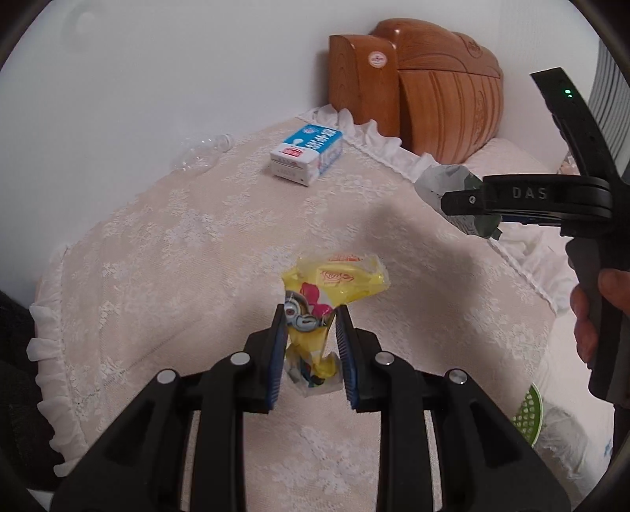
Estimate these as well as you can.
- distance from camera to point (358, 385): 7 cm
- sensor-to-point (206, 206) distance: 31 cm
- nearer item, point (352, 261) vs point (148, 230): point (352, 261)
- point (409, 330) z-depth: 20 cm
- range to point (370, 328): 21 cm
- point (346, 405) z distance from camera: 17 cm
